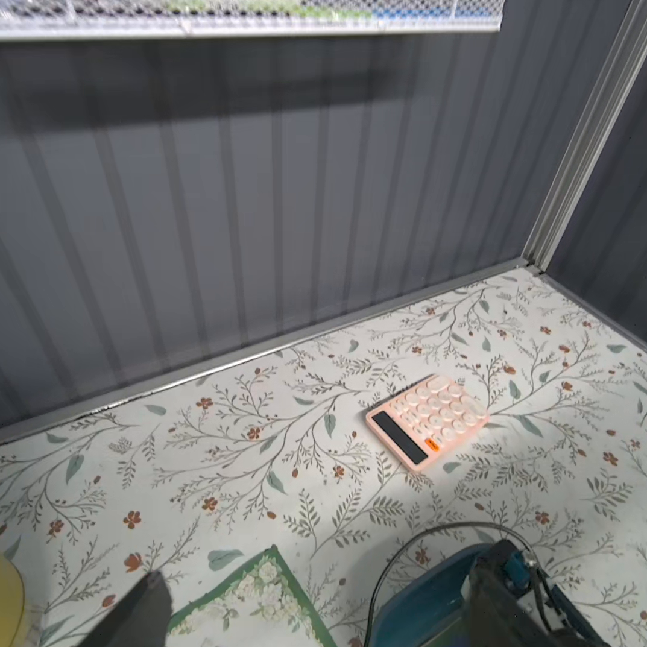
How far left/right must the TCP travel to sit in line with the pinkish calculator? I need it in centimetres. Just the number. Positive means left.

-14

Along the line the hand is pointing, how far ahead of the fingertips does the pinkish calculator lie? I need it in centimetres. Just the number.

33

